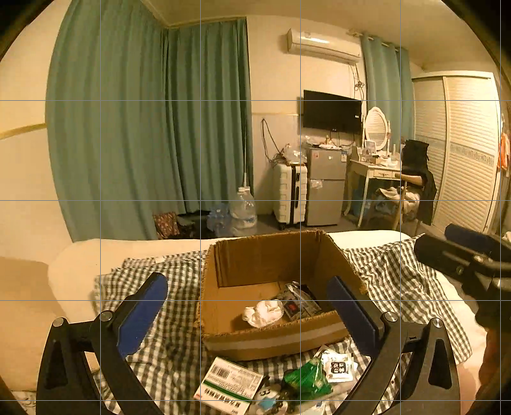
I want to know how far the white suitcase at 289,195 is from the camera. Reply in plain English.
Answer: That's 1795 millimeters.
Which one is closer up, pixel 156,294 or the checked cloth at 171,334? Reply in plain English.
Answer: It looks like pixel 156,294 is nearer.
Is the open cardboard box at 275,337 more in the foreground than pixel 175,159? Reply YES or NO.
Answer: YES.
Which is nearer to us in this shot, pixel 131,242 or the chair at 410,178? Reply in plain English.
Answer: Pixel 131,242 is closer.
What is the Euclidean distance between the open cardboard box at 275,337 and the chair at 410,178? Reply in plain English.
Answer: Around 1685 millimeters.
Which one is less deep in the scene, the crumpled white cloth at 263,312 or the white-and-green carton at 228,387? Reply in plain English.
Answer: The white-and-green carton is nearer.
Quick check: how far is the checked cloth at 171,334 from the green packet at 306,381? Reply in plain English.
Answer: Straight line: 289 millimeters.
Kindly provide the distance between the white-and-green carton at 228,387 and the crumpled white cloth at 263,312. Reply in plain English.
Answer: Roughly 193 millimeters in a straight line.
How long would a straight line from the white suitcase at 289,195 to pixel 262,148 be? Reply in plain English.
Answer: Just about 622 millimeters.
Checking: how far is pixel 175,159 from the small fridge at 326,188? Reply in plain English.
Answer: approx 1621 millimeters
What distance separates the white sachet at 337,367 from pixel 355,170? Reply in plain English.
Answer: ~2045 millimeters
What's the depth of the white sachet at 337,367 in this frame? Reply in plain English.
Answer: Looks like 258 millimeters.
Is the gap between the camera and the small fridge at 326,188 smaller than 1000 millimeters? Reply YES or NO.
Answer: NO.
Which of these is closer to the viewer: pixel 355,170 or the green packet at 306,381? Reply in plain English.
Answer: That would be the green packet at 306,381.
